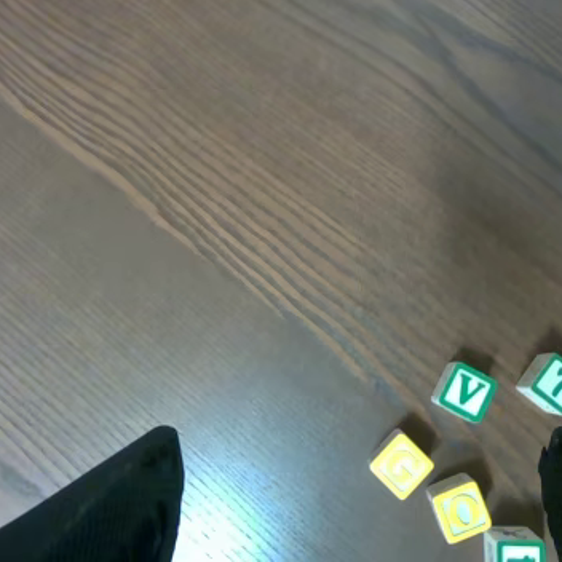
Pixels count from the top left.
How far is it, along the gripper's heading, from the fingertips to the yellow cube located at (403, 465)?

0.169 m

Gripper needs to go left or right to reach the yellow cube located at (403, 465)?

right

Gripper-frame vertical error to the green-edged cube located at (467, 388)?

0.141 m down

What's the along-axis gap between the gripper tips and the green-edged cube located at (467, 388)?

0.198 m

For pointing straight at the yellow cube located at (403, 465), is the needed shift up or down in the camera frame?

down

